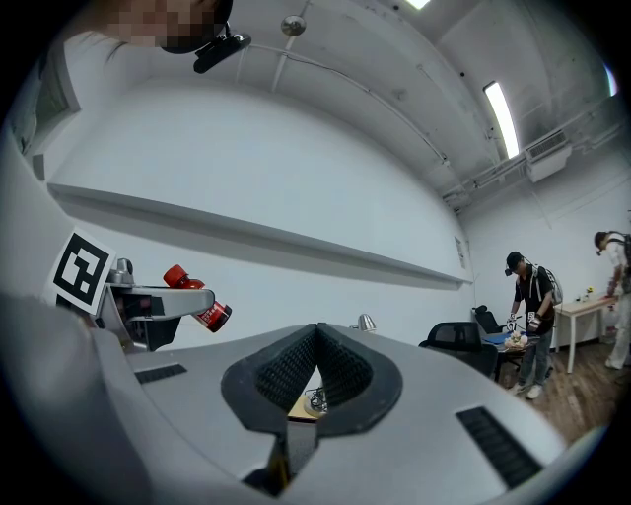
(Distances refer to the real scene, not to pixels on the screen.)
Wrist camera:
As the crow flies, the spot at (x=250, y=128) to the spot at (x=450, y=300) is 299.7 centimeters.
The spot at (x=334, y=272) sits 96.2 centimeters from the camera.
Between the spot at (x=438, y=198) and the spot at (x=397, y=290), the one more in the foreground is the spot at (x=397, y=290).
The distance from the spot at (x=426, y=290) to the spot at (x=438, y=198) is 178.1 centimeters.
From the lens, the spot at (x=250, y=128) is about 83.1 centimeters away.
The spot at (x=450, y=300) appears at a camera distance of 168.8 centimeters.
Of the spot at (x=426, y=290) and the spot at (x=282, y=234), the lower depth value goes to the spot at (x=282, y=234).
